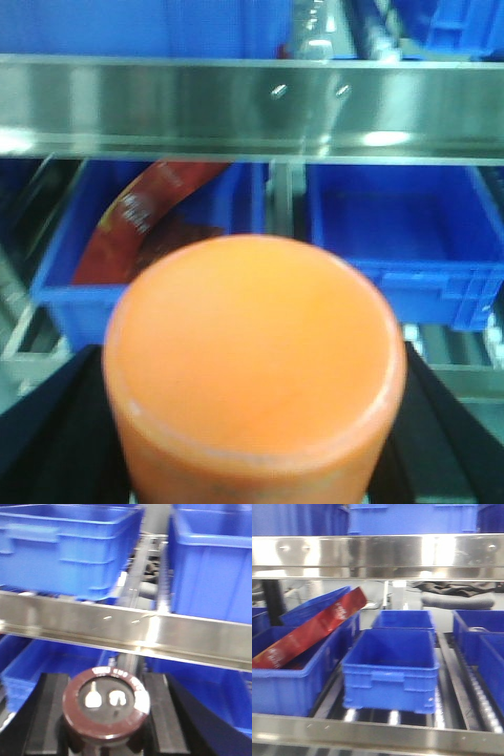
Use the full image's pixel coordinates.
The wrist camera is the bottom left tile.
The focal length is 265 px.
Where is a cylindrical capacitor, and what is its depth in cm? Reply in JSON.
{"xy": [106, 700], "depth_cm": 9.5}
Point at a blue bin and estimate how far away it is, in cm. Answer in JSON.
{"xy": [60, 657], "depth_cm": 122.2}
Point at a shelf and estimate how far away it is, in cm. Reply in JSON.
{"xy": [94, 623], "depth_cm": 53.8}
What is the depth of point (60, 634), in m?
0.56
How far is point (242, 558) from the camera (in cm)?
44.6
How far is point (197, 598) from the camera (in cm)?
49.4
